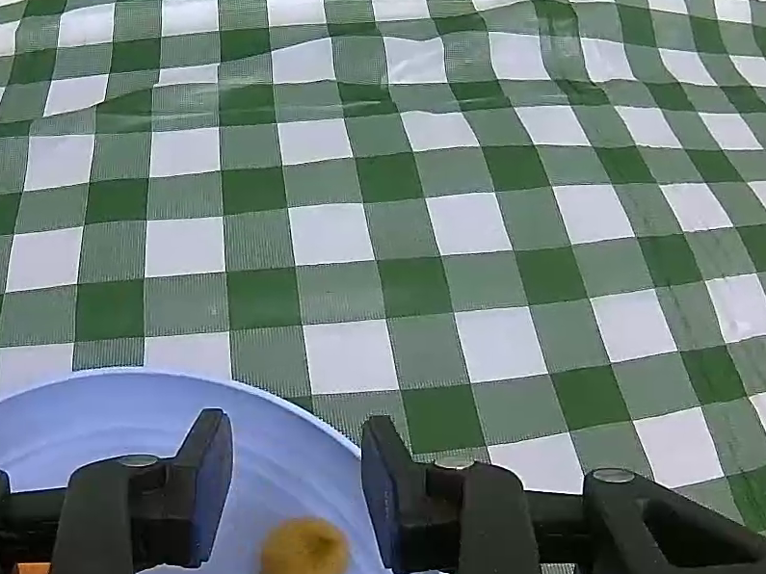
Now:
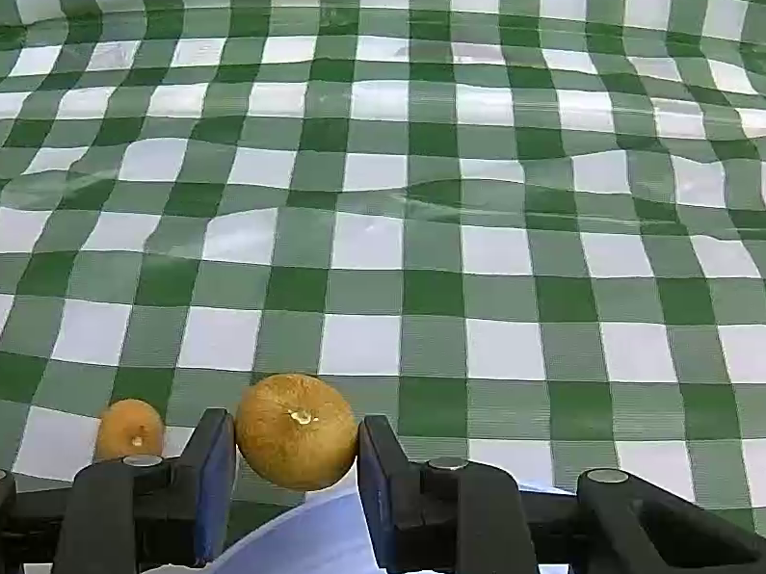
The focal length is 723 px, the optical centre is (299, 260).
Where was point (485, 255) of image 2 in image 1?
[173, 157]
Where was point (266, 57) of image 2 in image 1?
out of view
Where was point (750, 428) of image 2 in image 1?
[463, 299]
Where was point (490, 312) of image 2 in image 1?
[173, 211]
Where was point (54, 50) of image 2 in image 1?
out of view
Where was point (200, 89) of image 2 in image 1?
out of view
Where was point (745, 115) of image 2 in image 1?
out of view
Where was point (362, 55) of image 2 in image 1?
out of view
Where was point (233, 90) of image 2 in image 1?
out of view
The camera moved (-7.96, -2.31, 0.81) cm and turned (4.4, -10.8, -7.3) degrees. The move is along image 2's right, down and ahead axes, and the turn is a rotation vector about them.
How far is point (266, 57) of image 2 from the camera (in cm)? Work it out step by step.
Same point in image 1: out of view, so can't triangulate
Estimated depth ≈ 46.3 cm
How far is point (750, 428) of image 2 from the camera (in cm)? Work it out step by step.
Same point in image 1: (463, 299)
Lens distortion: too large to triangulate
Estimated depth ≈ 26.2 cm
